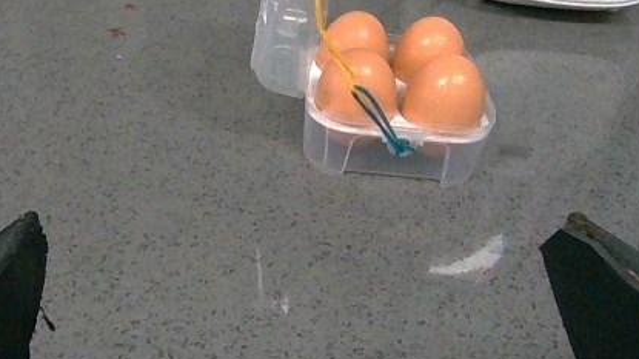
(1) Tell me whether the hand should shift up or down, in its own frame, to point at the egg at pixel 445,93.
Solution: down
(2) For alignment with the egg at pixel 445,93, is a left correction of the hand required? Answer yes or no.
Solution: no
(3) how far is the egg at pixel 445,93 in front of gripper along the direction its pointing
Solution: 19.2 centimetres
